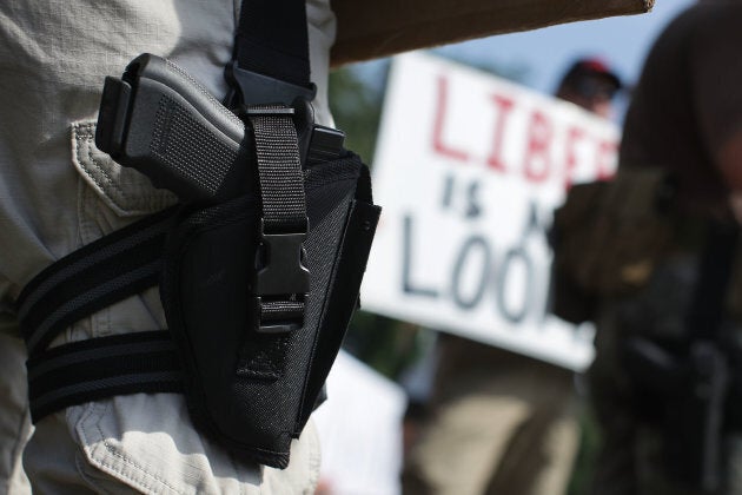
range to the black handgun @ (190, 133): 86 cm
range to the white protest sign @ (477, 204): 275 cm
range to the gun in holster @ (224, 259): 88 cm
